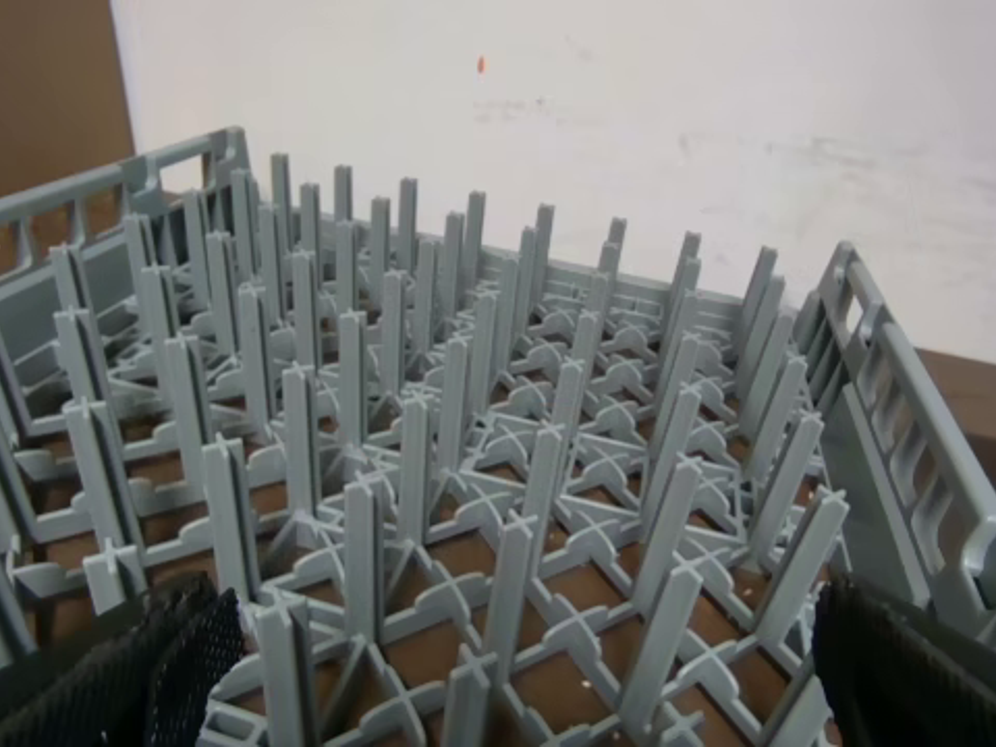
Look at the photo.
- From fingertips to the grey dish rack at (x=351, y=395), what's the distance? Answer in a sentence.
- The straight-line distance between the gripper tips and the grey dish rack at (x=351, y=395) is 275 mm.
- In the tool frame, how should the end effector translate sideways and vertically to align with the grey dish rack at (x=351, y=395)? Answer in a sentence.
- The sideways and vertical offset from the gripper's axis to the grey dish rack at (x=351, y=395) is 84 mm left and 94 mm down.
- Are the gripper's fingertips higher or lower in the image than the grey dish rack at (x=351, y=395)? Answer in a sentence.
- In the image, the gripper's fingertips appear lower than the grey dish rack at (x=351, y=395).
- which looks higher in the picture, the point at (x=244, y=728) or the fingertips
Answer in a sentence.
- In the picture, the fingertips appear higher than the point at (x=244, y=728).
